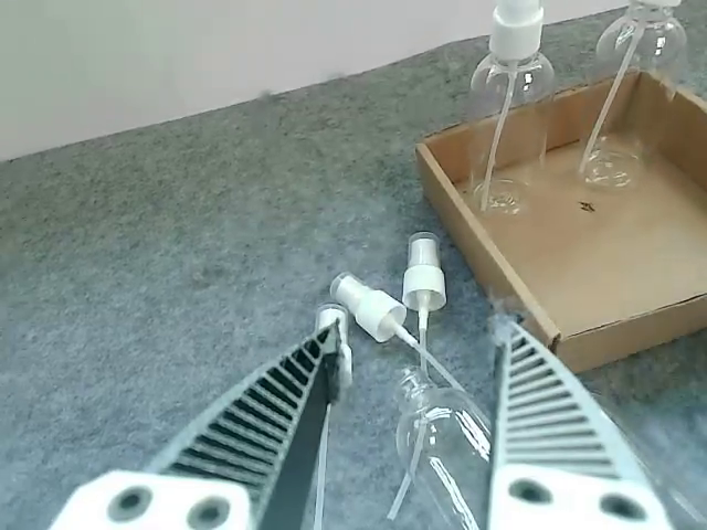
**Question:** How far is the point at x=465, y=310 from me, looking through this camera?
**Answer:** approx. 0.267 metres

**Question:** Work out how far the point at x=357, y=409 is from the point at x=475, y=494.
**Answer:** approx. 0.065 metres

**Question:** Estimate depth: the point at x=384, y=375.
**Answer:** approx. 0.251 metres

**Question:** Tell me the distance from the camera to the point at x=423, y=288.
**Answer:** approx. 0.257 metres

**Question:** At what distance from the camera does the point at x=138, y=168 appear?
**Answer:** approx. 0.411 metres

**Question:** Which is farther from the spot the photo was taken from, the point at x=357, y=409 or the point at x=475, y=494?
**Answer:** the point at x=357, y=409

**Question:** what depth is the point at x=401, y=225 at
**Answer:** approx. 0.316 metres

